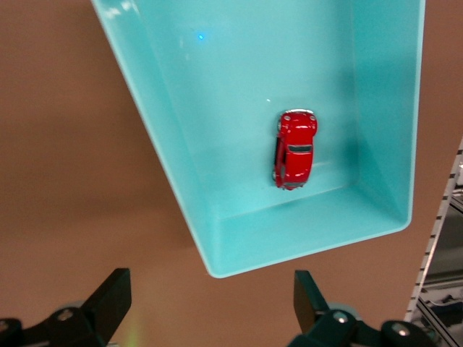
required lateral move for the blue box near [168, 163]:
Left.
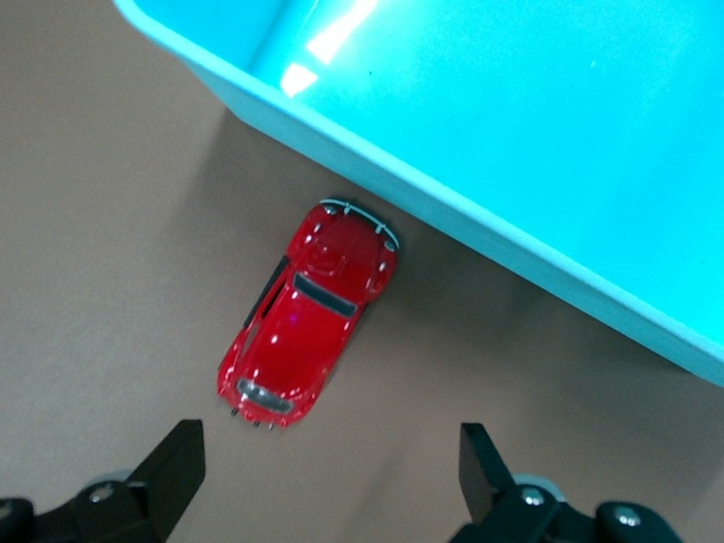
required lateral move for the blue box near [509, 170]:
Right.
